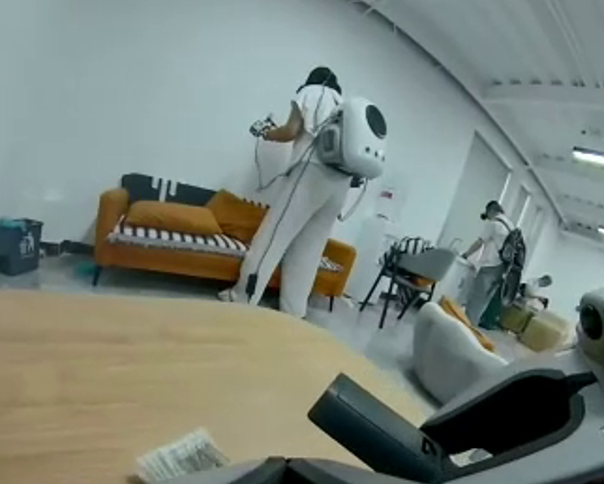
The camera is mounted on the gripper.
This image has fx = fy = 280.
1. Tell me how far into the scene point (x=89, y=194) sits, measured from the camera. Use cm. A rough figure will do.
175 cm
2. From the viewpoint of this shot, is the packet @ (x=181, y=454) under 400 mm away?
yes
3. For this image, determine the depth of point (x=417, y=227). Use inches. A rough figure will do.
131 in
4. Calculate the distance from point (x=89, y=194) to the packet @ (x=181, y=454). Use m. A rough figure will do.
2.19 m
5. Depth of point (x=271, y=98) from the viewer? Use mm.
2241 mm
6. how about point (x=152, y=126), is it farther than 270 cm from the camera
no
